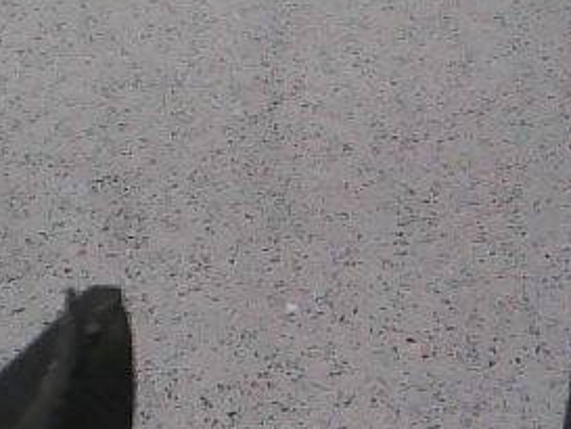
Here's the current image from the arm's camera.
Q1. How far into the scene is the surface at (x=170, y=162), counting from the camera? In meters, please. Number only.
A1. 0.476

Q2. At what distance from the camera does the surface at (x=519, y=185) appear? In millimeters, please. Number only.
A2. 465

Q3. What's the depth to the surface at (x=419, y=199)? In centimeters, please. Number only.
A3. 45.8

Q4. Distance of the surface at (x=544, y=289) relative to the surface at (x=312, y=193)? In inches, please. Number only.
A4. 4.3

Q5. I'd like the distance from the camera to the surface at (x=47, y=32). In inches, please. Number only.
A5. 21.6

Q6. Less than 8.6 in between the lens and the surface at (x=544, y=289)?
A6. no

